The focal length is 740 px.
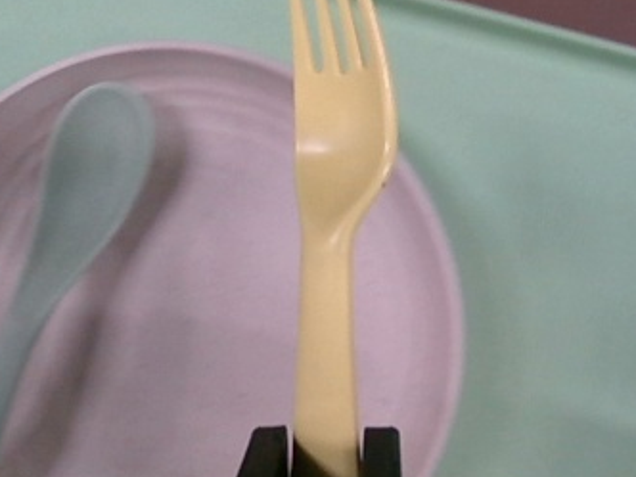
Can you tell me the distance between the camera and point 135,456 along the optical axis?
0.279 meters

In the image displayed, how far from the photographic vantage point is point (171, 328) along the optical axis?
27.4cm

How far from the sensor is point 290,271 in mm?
269

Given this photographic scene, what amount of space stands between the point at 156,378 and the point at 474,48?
16.5cm

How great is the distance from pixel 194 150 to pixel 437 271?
97 mm

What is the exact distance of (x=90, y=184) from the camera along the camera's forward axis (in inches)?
10.29

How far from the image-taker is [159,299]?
0.899 ft

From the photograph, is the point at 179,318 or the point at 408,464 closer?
the point at 408,464

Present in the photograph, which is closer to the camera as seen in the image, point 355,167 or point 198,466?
point 355,167

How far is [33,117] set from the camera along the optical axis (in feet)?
0.858

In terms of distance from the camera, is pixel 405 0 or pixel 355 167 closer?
pixel 355 167

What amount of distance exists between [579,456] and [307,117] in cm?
17.7

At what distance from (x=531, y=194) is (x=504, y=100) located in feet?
0.115

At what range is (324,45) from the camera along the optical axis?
0.167m

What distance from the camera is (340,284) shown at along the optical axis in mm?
158

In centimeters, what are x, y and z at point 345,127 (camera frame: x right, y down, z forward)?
(0.6, -2.4, 16.0)

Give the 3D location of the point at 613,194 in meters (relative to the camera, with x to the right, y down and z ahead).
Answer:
(0.106, -0.016, 0.258)

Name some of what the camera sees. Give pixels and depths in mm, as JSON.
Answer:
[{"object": "fork", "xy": [332, 232], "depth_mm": 157}]
